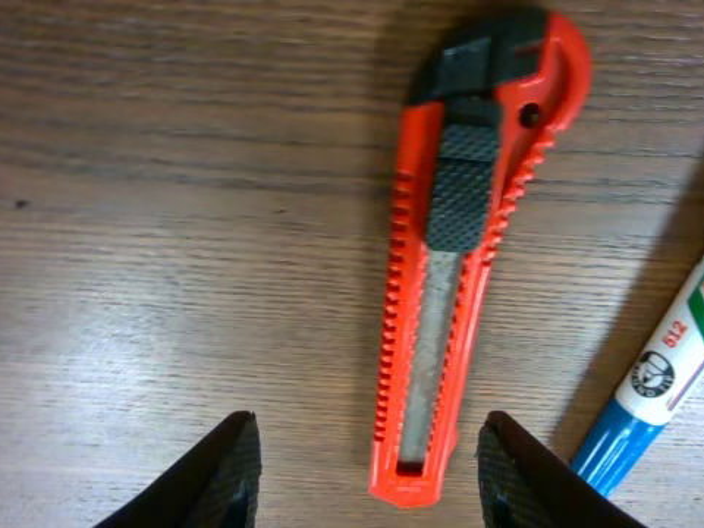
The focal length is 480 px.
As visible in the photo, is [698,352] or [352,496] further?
[352,496]

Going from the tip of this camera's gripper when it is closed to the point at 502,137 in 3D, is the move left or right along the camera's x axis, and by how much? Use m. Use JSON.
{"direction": "right", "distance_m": 0.028}

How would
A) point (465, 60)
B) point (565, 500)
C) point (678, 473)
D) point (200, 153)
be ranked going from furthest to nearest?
1. point (678, 473)
2. point (200, 153)
3. point (465, 60)
4. point (565, 500)

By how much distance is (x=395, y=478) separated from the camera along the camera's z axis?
150 mm

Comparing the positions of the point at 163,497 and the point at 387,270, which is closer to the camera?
the point at 163,497

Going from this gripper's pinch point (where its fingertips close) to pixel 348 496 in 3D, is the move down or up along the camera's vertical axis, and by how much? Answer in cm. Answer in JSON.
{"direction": "down", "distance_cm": 4.9}

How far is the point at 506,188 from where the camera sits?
0.10 meters

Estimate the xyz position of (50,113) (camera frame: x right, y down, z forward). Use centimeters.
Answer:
(-7.0, -3.5, 11.4)

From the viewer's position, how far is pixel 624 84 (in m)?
0.10

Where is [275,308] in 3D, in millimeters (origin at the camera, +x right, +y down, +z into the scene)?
(-21, 13, 135)

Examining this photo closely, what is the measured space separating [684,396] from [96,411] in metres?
0.17

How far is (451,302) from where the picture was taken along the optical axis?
0.12 m

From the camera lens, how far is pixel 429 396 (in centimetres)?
13.8

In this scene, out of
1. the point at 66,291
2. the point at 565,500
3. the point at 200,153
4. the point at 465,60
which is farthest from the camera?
the point at 66,291

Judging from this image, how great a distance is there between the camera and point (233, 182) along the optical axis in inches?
4.68

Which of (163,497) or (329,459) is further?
(329,459)

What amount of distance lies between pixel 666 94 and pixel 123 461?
0.19m

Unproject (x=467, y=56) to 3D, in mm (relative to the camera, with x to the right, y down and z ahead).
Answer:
(23, -42, 94)

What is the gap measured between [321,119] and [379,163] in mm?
17

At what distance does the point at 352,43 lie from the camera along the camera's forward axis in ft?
0.34

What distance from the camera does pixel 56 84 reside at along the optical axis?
0.11 meters

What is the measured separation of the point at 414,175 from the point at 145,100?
6.4cm

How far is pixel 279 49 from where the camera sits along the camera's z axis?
0.342 feet

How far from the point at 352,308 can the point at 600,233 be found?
0.224 ft

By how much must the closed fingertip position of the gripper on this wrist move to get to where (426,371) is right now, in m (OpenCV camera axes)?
(0.017, -0.004, 0.038)

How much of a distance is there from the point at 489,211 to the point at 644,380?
70 millimetres

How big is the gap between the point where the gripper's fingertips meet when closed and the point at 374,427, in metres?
0.06
